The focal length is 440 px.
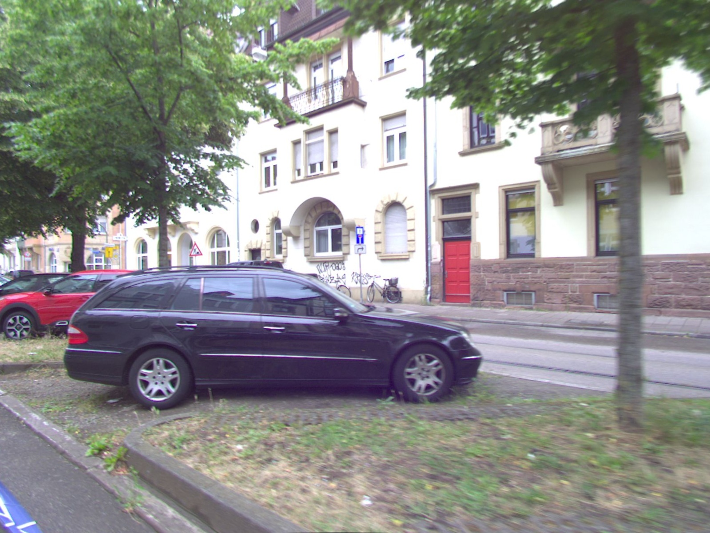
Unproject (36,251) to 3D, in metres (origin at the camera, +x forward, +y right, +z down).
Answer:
(47.46, -34.91, -1.58)

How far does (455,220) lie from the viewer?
53.4 ft

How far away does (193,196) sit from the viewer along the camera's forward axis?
7.15 m

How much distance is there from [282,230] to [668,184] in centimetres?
1486

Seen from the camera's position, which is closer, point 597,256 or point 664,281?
point 664,281

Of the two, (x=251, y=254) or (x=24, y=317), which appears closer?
(x=24, y=317)

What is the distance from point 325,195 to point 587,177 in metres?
10.0

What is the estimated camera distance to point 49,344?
7.67 m

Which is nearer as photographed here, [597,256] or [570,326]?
[570,326]

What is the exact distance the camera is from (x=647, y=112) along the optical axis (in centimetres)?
319

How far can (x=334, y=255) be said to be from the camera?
66.0ft

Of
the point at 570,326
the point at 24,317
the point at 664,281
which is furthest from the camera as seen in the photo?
the point at 664,281

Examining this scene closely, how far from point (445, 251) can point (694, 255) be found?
7245mm

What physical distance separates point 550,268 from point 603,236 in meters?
1.71

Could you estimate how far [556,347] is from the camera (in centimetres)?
830

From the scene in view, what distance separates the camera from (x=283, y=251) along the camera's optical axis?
21935 mm

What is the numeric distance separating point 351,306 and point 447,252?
39.9 feet

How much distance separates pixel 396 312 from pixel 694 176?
11130 millimetres

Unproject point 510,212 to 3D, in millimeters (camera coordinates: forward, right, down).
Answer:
(15097, 5240, -1757)

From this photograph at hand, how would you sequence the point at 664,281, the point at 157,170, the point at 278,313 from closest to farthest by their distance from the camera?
the point at 278,313
the point at 157,170
the point at 664,281

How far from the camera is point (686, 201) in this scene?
38.8 ft

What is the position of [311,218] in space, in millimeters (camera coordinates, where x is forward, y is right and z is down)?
(20764, -2062, -2184)

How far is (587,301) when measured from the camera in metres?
13.2
